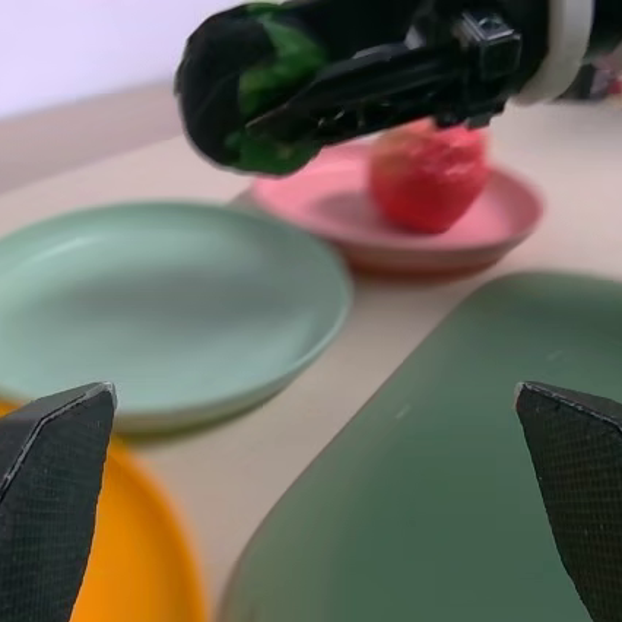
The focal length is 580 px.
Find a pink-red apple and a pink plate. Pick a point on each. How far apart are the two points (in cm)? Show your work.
Pink-red apple: at (427, 173), depth ≈ 33.9 cm
Pink plate: at (488, 219), depth ≈ 38.5 cm
Difference in the image plane ≈ 5.7 cm
Depth difference = 38.5 − 33.9 = 4.6 cm
Total distance = √(difference in the image plane² + depth difference²) = √(5.7² + 4.6²) = 7.3 cm
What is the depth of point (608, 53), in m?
0.215
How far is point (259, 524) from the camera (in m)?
0.190
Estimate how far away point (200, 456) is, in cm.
21.5
